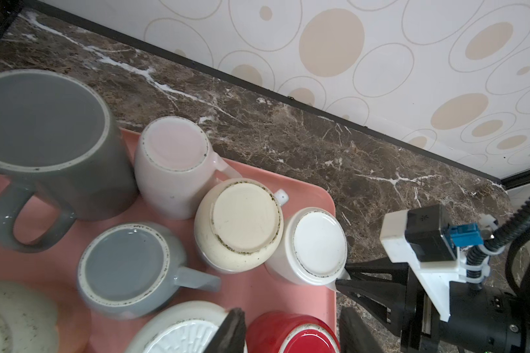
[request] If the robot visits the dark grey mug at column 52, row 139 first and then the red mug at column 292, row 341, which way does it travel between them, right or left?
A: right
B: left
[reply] A
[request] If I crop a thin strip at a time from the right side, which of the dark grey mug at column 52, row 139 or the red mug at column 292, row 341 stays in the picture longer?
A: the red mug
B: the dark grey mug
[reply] B
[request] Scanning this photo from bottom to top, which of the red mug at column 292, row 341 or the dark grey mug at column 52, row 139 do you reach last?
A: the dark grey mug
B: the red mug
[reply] A
